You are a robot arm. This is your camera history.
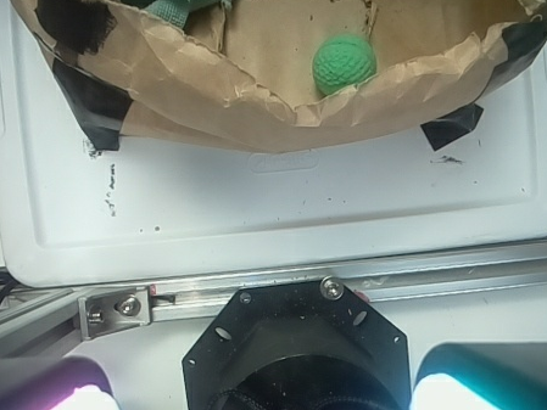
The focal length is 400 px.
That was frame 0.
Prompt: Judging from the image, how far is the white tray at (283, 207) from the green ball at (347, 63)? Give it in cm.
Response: 10.3

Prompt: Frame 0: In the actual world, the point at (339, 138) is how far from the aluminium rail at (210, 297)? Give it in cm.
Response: 16.5

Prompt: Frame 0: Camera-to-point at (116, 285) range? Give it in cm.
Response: 28.2

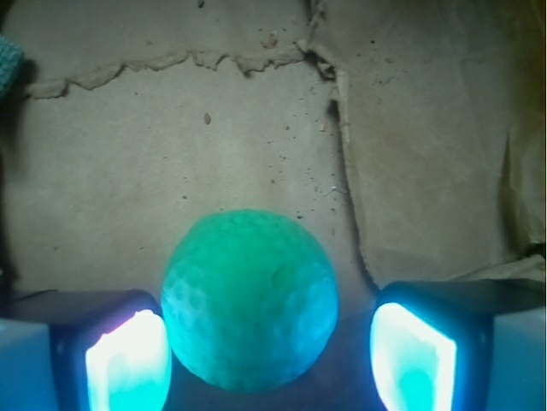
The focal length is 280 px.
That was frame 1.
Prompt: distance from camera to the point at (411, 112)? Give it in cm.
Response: 9.3

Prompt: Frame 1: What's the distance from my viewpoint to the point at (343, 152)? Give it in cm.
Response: 9.0

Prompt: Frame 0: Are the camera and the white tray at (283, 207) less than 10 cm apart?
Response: no

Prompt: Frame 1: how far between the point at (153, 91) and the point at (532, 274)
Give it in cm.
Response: 12.7

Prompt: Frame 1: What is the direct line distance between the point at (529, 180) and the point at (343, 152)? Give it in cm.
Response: 6.3

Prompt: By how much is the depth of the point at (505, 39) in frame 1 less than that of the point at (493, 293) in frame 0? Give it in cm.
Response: 20.9

